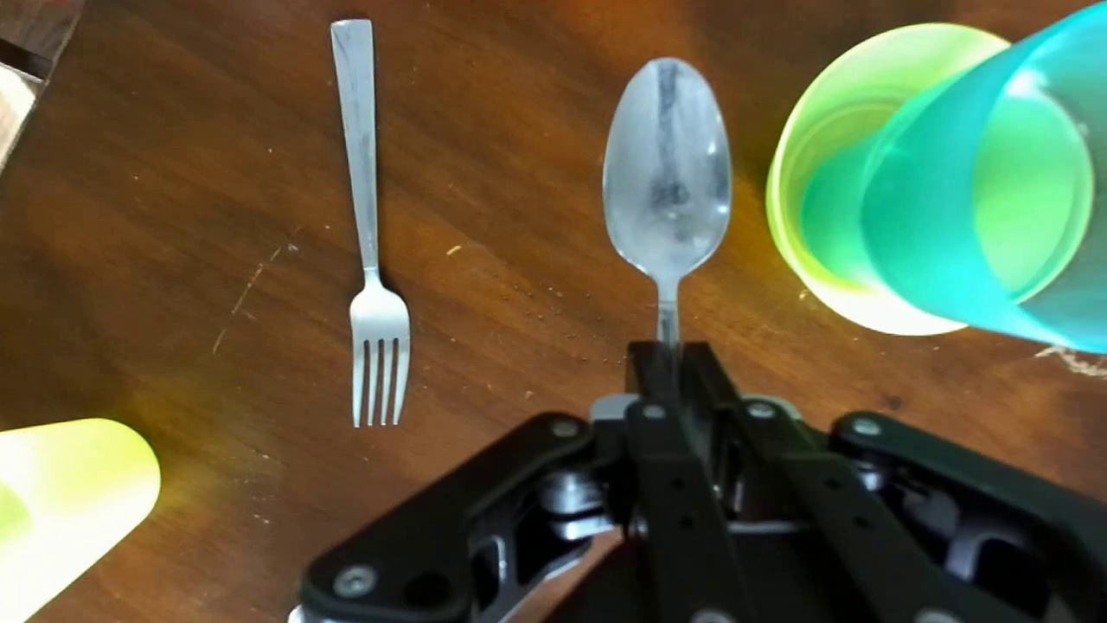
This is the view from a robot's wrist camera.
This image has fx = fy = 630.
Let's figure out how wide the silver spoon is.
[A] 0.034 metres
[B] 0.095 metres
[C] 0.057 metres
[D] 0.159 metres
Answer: A
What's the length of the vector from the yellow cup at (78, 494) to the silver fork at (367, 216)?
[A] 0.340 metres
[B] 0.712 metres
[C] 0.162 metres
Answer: C
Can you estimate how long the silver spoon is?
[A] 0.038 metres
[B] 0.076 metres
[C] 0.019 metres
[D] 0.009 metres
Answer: B
